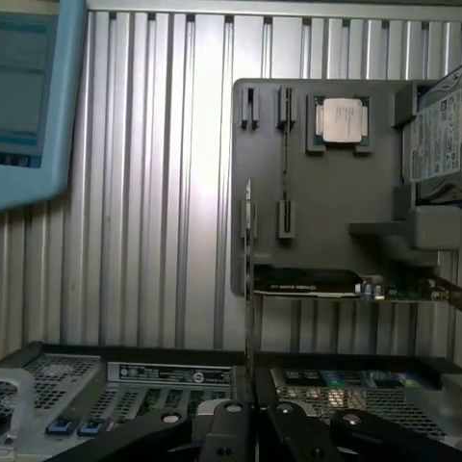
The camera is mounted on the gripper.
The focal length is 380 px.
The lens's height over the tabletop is 38.8 centimeters.
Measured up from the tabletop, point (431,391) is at 6.0 centimeters.
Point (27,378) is 13.4 centimeters above the tabletop.
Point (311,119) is 1.9 centimeters above the tabletop.
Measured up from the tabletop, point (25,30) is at 3.1 centimeters.
